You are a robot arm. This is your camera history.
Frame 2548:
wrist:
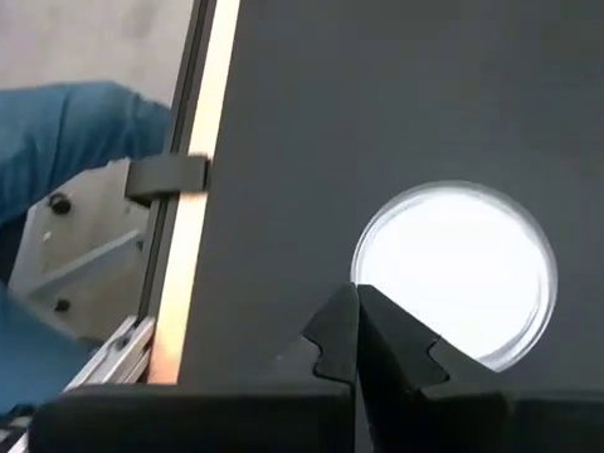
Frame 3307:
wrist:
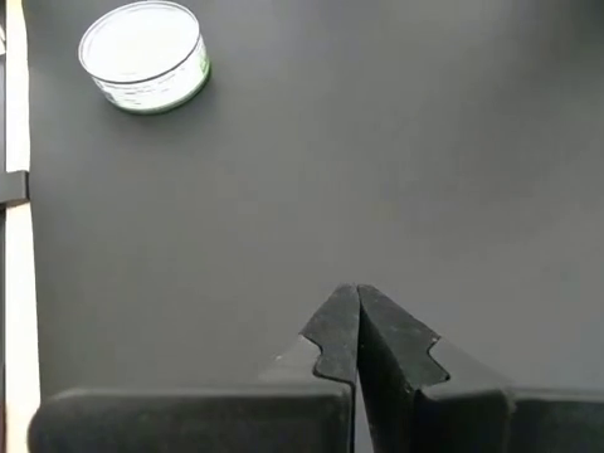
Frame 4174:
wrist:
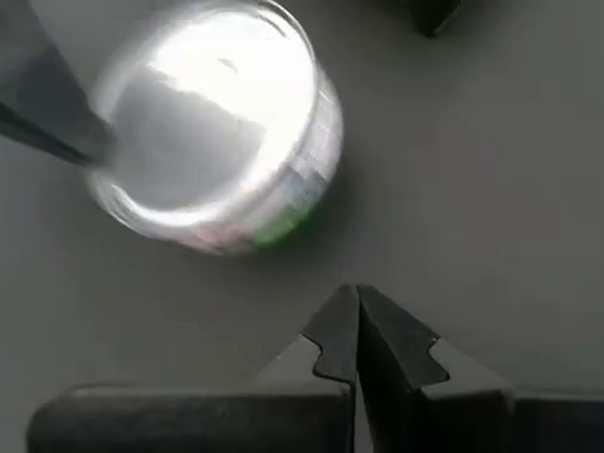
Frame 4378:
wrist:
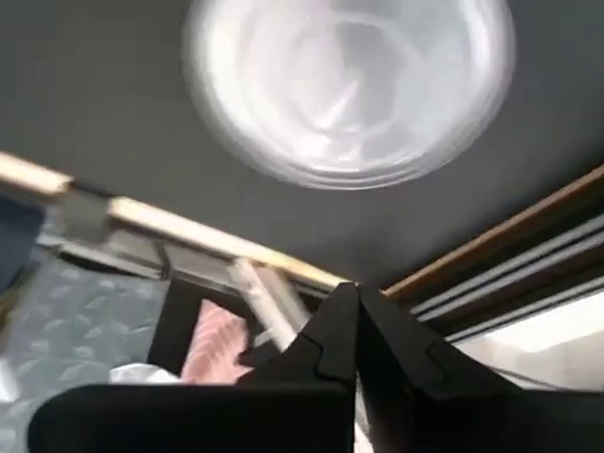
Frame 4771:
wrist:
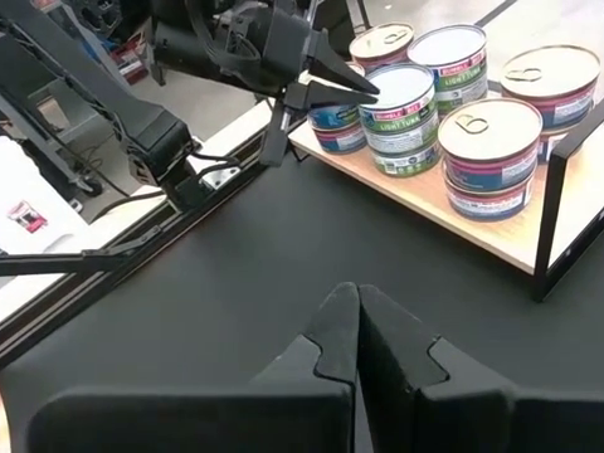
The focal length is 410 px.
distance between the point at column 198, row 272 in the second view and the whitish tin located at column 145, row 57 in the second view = 15.7 cm
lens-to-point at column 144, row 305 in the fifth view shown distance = 53.9 cm
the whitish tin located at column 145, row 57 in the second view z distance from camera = 28.5 cm
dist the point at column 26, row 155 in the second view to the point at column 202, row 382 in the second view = 21.2 cm
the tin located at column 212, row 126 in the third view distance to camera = 13.6 cm
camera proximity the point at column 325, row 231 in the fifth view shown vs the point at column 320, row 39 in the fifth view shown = The point at column 320, row 39 in the fifth view shown
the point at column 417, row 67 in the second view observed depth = 30.2 cm
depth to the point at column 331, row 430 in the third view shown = 3.4 cm
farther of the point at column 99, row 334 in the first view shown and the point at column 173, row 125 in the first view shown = The point at column 99, row 334 in the first view shown
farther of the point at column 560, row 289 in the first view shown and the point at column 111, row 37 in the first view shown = The point at column 111, row 37 in the first view shown
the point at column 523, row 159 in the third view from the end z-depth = 15.8 cm
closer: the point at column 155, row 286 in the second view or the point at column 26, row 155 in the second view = The point at column 155, row 286 in the second view
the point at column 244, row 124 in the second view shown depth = 29.1 cm
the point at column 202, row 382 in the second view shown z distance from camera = 21.2 cm
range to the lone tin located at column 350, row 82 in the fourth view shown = 15.3 cm
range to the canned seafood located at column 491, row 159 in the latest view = 32.9 cm
